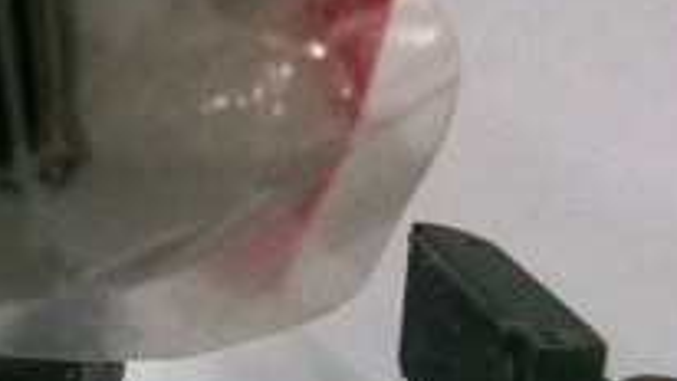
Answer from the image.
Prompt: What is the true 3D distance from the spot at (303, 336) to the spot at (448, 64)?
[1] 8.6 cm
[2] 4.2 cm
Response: [1] 8.6 cm

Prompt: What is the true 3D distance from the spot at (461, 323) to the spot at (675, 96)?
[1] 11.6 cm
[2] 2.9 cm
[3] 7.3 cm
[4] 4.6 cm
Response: [1] 11.6 cm

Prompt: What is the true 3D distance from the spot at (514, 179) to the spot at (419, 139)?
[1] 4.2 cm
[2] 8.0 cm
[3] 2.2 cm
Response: [3] 2.2 cm

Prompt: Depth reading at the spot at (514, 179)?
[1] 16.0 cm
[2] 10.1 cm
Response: [1] 16.0 cm

